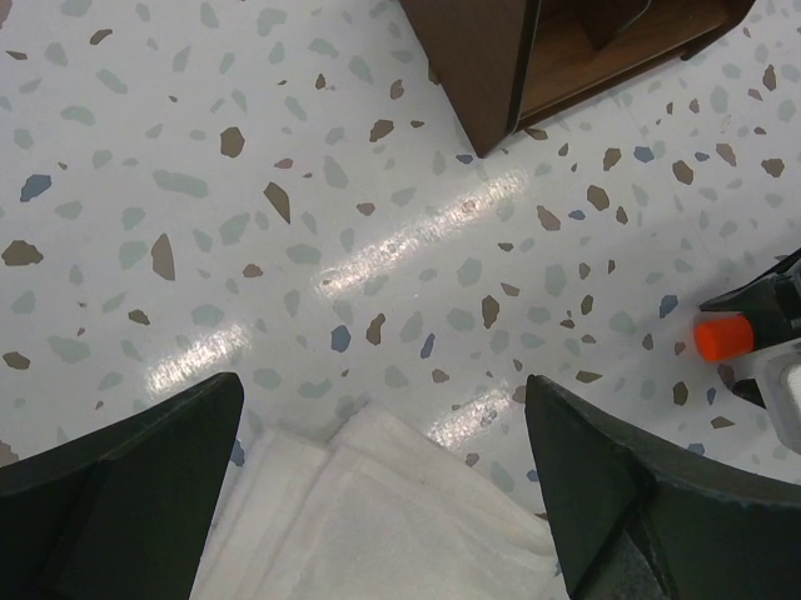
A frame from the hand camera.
Input: how far till the fingertips are even with the dark brown wooden desk organizer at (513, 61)
(Unit: inches)
Output: 6.6
Input: Tell me whether the dark brown wooden desk organizer sits left of the fingers. Write 1 for yes and 0 for no.
Output: 0
